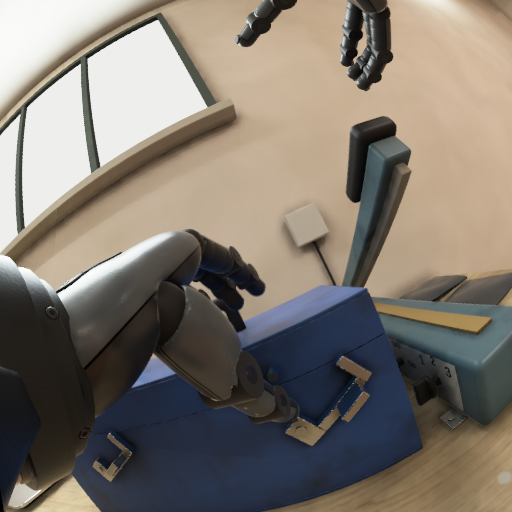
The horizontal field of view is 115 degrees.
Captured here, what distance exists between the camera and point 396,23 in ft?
2.418

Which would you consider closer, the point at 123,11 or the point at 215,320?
the point at 215,320

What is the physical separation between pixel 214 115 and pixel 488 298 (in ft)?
2.494

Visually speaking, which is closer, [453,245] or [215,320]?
[215,320]

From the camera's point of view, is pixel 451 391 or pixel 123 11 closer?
pixel 451 391

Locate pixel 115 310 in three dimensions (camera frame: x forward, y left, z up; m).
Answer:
(0.060, 0.038, -0.015)

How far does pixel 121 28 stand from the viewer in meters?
0.835

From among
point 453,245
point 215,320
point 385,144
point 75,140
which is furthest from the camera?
point 75,140

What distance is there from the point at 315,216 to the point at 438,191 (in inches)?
16.92

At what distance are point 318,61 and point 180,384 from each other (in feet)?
3.298

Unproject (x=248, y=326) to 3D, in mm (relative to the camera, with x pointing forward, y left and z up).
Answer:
(268, 8, -76)

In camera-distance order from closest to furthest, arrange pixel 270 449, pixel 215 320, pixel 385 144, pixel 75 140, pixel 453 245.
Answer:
pixel 215 320 → pixel 270 449 → pixel 385 144 → pixel 453 245 → pixel 75 140

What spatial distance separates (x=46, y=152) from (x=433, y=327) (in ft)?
4.202

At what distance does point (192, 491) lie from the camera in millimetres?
151

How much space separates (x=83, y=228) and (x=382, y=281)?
2.979 ft

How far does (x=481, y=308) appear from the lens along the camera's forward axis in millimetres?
174

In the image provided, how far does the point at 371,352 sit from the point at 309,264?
48.9 centimetres

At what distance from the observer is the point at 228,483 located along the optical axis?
15.0 centimetres

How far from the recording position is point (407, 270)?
615 mm

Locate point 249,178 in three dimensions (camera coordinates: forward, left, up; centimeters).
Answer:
(67.3, 1.8, 21.0)

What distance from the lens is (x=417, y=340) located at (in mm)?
208

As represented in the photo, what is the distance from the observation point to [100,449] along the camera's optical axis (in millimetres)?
162

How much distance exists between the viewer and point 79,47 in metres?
0.818
